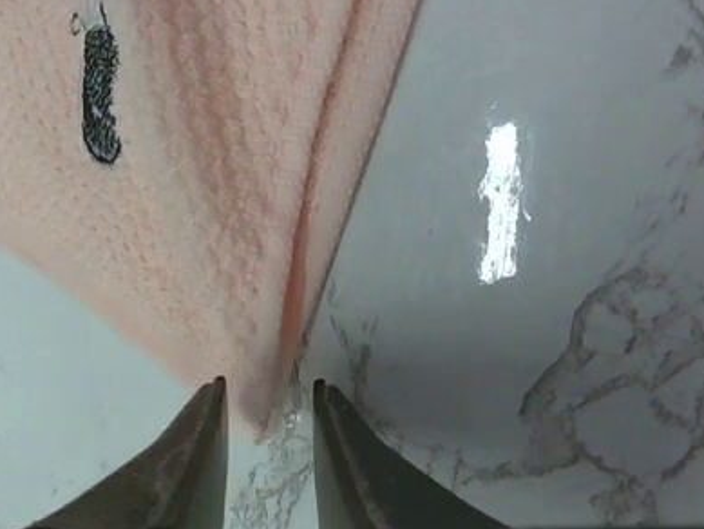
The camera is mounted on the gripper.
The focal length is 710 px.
How far is the pink towel seen at 131,64 from the end of the gripper fingers?
Answer: Around 3.1 inches.
